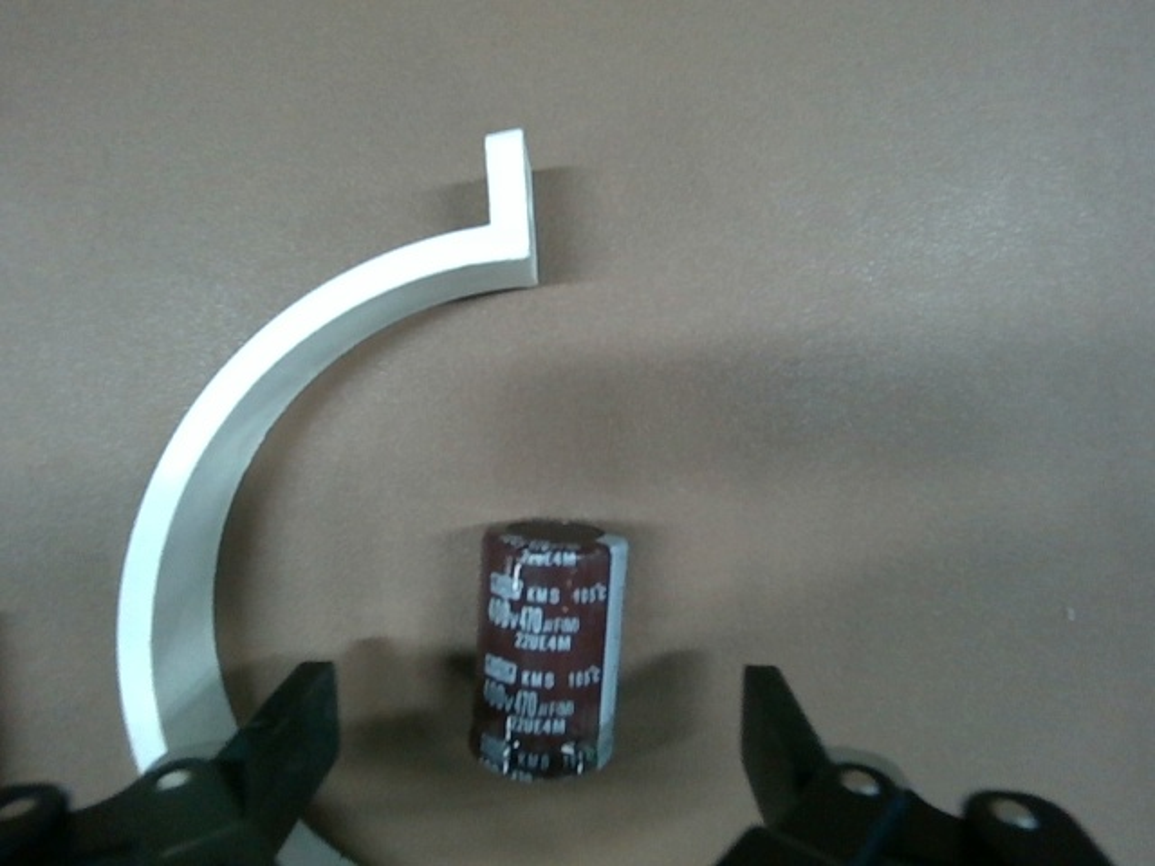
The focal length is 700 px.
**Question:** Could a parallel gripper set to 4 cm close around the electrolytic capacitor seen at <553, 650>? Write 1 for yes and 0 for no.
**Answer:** 1

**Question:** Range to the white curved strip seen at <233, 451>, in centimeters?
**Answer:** Somewhere near 14 cm.

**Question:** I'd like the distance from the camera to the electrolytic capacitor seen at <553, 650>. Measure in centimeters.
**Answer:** Looks like 14 cm.

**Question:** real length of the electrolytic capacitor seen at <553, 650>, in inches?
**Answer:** I make the electrolytic capacitor seen at <553, 650> about 2 in.

